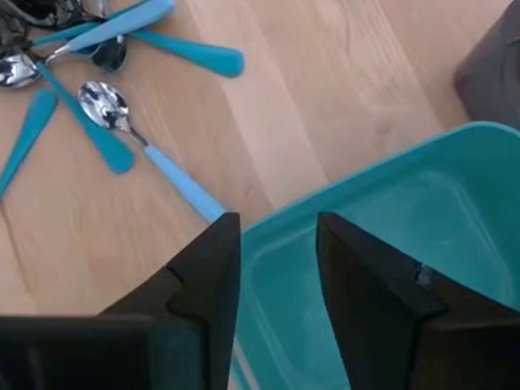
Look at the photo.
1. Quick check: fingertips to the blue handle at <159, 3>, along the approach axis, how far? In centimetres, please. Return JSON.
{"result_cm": 25.2}
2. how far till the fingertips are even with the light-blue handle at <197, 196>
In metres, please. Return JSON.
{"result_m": 0.188}
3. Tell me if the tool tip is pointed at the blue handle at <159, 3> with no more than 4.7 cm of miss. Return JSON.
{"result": false}
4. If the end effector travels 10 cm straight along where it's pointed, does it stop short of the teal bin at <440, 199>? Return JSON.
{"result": true}
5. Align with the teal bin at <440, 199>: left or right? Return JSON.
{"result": "right"}
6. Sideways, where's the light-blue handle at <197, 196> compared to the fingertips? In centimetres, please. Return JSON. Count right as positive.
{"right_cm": -3.9}
